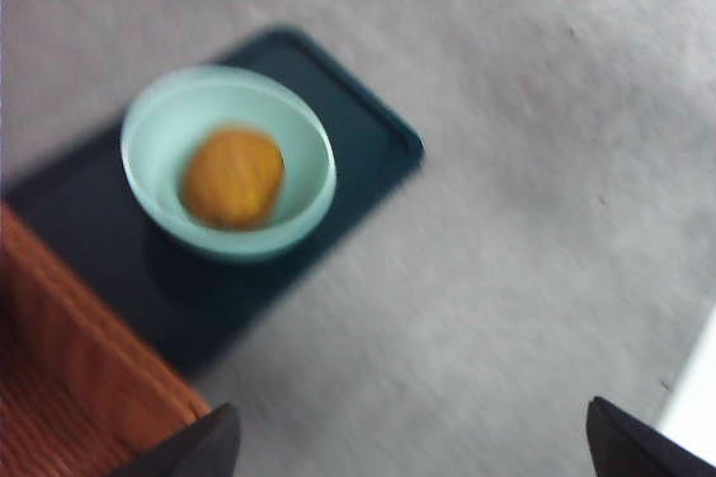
How much up-down offset separates the bowl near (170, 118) from the TCP's approach line in the tool frame?
1.5 inches up
Tell me the gap between the fingertips and the black tray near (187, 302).
10.8 inches
Which way, and how far, should the hand shift sideways to be centered on the bowl?
6.2 inches to the left
